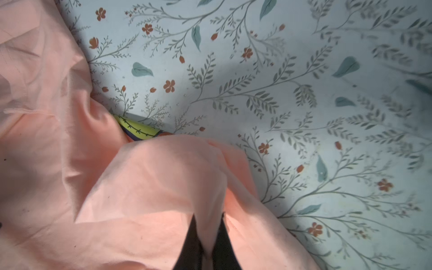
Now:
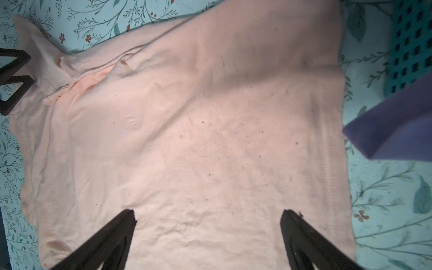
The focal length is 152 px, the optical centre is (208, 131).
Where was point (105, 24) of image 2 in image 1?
[180, 21]
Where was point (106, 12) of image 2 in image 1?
[186, 8]
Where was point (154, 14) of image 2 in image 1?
[254, 34]
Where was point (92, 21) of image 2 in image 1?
[160, 11]
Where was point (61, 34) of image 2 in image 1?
[101, 9]
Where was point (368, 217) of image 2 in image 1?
out of view
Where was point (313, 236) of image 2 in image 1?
on the gripper
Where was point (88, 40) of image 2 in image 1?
[146, 30]
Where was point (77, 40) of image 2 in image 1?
[126, 24]
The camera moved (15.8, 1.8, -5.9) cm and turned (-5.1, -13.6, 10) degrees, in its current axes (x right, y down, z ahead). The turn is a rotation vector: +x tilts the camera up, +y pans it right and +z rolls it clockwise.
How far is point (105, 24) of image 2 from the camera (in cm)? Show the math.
Same point in image 1: (180, 21)
Lens distortion: small, but non-square pixels can throw off triangulation
Estimated depth ≈ 25.6 cm
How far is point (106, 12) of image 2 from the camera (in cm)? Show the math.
Same point in image 1: (186, 8)
Lens distortion: small, but non-square pixels can throw off triangulation
Estimated depth ≈ 25.3 cm
